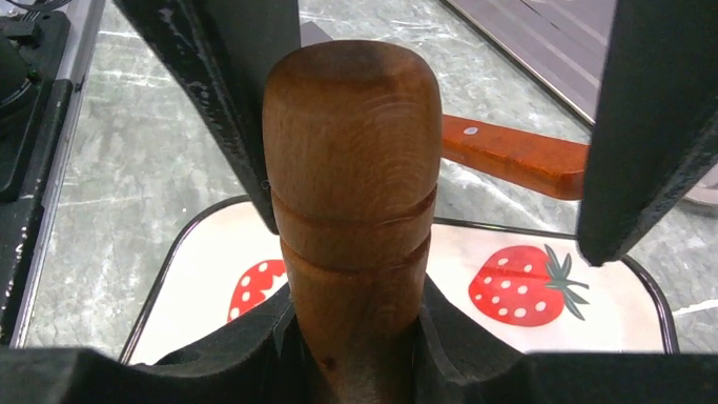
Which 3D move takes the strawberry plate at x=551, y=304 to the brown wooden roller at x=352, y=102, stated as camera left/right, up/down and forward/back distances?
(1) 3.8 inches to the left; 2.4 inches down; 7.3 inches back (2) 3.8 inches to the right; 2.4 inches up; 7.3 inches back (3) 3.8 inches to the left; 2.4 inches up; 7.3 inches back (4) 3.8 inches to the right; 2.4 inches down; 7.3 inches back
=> (3)
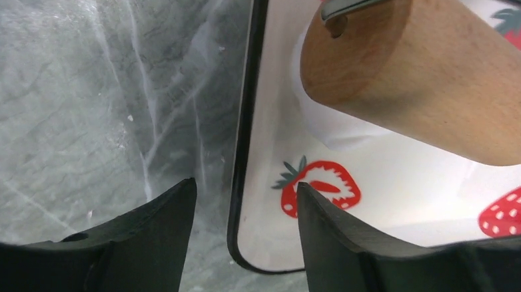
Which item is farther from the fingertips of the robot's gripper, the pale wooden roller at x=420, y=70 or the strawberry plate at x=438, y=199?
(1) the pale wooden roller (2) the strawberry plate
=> (2)
